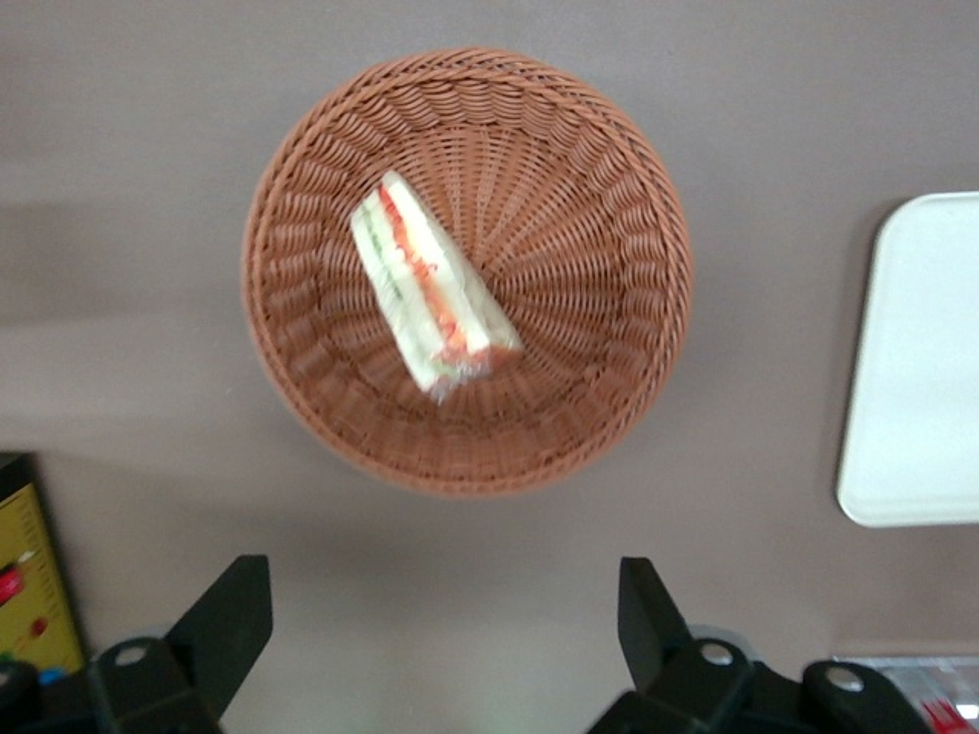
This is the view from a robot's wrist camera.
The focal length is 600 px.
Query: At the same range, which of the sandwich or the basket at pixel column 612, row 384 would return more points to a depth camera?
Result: the basket
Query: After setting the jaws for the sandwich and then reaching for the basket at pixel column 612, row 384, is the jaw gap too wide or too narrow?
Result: too narrow
